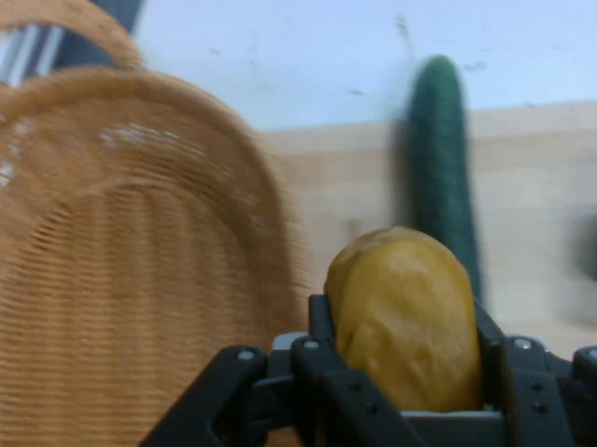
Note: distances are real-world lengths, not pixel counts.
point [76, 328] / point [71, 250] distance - 5.3 centimeters
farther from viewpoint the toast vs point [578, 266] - can't see any toast
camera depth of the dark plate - not in view
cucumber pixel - [447, 169]
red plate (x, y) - not in this picture
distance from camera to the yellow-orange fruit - 14.6 centimeters
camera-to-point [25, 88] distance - 34.0 centimeters
